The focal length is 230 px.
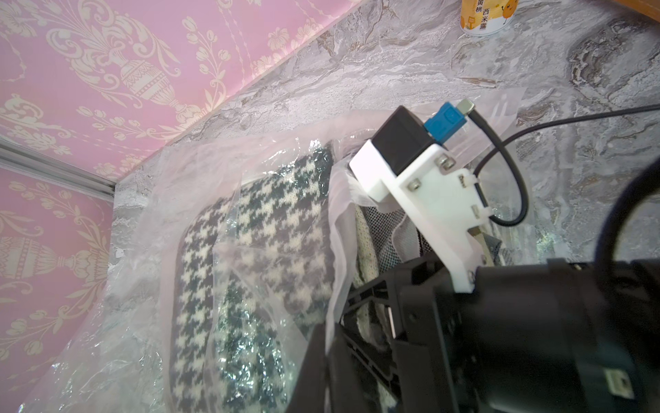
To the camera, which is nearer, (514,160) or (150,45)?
(514,160)

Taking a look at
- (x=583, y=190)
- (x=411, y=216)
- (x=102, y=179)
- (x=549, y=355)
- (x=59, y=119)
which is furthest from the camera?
(x=102, y=179)

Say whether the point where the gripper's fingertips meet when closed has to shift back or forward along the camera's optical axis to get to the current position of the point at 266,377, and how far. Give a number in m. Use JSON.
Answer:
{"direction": "forward", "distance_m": 0.152}

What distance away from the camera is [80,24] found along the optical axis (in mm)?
390

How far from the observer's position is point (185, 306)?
349 mm

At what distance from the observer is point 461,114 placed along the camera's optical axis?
12.6 cm

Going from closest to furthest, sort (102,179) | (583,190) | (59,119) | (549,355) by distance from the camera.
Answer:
(549,355), (583,190), (59,119), (102,179)

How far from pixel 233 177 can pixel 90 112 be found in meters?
0.36

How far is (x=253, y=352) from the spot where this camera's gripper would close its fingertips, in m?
0.22

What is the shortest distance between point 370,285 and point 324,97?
37.2 centimetres

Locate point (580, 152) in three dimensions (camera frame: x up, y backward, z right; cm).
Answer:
(5.3, -26.2, 28.8)

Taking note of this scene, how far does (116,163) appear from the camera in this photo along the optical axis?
2.000ft

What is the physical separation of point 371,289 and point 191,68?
57.1 centimetres

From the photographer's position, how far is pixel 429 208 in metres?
0.13

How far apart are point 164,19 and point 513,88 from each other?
0.58m

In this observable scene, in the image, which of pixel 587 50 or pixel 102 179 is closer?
pixel 587 50

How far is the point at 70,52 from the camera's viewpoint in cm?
41.1

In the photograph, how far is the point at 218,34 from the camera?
18.40 inches

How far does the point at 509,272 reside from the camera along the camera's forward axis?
0.11m

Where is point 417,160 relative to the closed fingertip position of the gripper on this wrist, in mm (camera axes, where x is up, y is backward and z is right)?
(72, -28, 48)

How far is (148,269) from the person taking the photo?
18.07 inches

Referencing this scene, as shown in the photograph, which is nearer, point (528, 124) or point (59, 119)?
point (528, 124)

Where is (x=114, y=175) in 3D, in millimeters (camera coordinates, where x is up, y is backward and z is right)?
(71, -634, -586)

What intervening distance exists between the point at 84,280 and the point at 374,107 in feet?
2.34

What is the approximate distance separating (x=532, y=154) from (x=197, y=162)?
586 millimetres

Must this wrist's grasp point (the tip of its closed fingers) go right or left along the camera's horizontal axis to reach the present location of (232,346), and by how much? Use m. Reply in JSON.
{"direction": "left", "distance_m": 0.114}

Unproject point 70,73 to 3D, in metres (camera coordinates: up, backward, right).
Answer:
(0.228, -0.434, -0.484)
